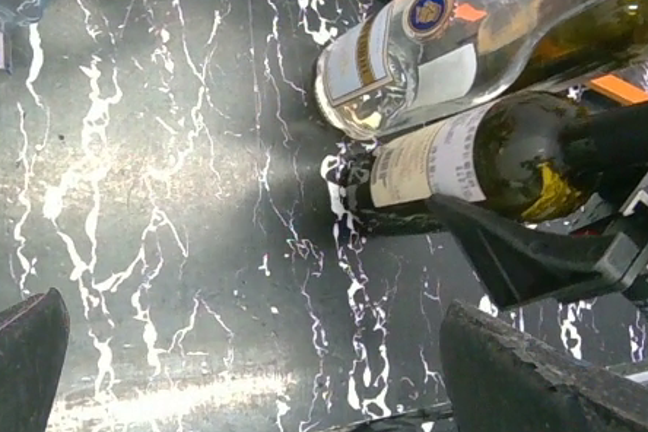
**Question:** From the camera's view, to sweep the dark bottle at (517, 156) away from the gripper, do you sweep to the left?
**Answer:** no

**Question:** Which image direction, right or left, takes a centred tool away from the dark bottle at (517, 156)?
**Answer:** left

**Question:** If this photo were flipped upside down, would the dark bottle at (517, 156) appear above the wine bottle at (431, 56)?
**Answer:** yes

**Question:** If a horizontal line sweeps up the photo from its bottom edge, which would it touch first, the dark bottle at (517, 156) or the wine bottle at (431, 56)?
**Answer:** the dark bottle

